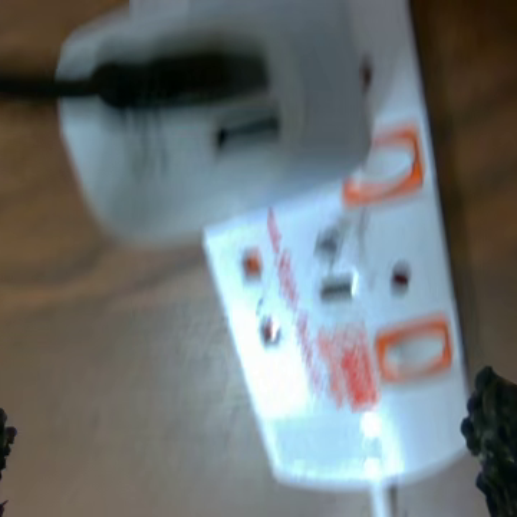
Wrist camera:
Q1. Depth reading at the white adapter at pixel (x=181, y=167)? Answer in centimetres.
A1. About 9.6 cm.

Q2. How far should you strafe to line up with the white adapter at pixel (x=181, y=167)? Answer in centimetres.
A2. Left by 0.7 cm.

